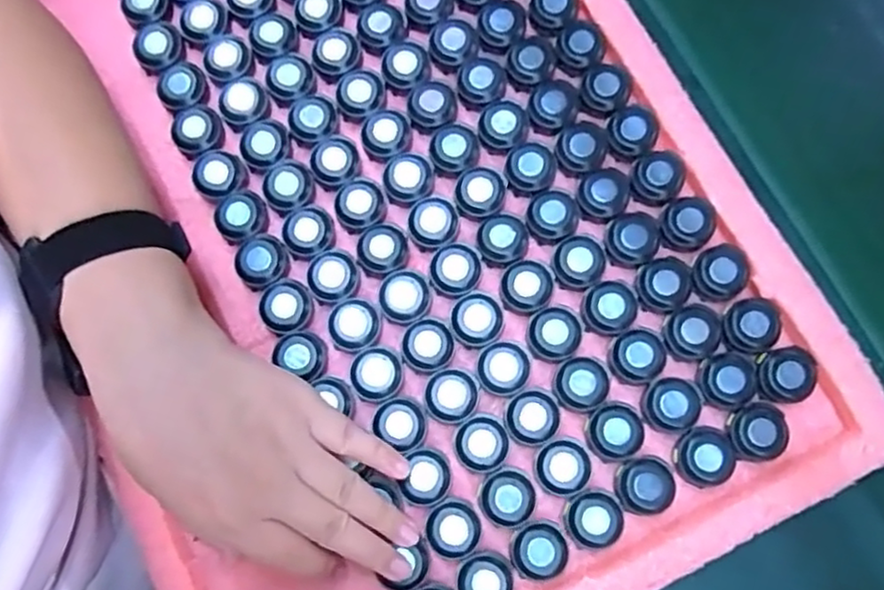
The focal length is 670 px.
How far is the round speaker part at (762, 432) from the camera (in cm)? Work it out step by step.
Endpoints: (730, 431), (788, 431)
Physical span ≈ 3.1 cm
Span in the image = 788 - 730 = 58 px
Depth = focal length * physical span / span in the image = 670 * 3.1 / 58 = 35.8 cm
